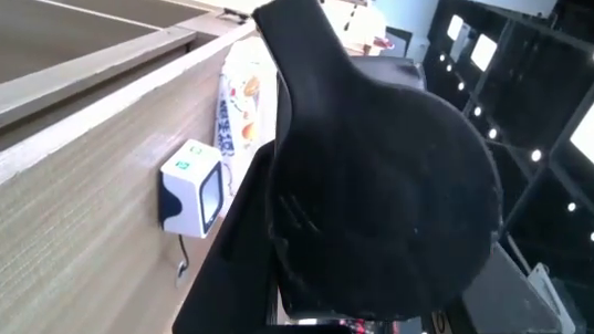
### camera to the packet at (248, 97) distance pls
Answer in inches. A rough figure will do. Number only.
26

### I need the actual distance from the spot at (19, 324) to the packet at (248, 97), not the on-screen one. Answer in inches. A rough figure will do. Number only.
18

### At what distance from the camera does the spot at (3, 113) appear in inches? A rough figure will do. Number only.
14

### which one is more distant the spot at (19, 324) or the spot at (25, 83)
spot at (25, 83)

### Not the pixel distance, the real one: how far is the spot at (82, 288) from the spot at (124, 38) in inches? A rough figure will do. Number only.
22

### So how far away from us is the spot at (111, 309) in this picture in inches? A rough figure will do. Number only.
18

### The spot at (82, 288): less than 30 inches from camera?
yes

